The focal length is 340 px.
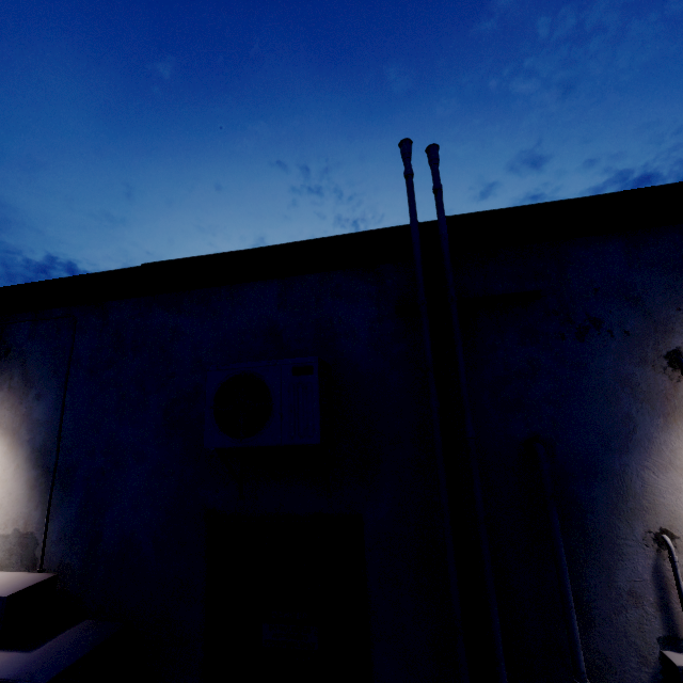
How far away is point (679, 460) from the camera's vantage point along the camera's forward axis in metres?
2.01

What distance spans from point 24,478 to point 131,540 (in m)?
1.20

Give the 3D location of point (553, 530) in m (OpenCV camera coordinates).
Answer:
(1.22, 1.09, 1.96)

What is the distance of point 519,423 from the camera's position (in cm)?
223

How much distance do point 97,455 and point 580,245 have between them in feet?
13.2

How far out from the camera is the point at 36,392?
3.07 m

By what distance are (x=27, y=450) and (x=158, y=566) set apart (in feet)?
5.29

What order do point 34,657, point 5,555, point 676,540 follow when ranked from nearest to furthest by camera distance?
point 676,540, point 34,657, point 5,555

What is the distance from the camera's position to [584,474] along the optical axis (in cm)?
209

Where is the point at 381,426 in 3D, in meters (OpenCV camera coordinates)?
(0.28, 0.60, 2.40)

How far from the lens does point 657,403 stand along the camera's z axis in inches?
82.5

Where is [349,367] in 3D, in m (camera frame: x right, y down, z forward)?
(0.06, 0.19, 2.54)

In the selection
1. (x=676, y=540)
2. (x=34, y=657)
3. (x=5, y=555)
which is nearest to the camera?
(x=676, y=540)

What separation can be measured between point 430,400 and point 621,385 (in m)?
1.19

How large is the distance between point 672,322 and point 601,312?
40cm

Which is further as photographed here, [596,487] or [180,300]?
[180,300]

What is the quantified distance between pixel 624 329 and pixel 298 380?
2.14m

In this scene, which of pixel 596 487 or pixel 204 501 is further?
pixel 204 501

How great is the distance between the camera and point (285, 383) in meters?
2.17

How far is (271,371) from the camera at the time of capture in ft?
7.23

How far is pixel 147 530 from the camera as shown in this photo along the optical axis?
2.58 meters

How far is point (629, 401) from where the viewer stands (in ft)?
6.98

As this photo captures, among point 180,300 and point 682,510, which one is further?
point 180,300
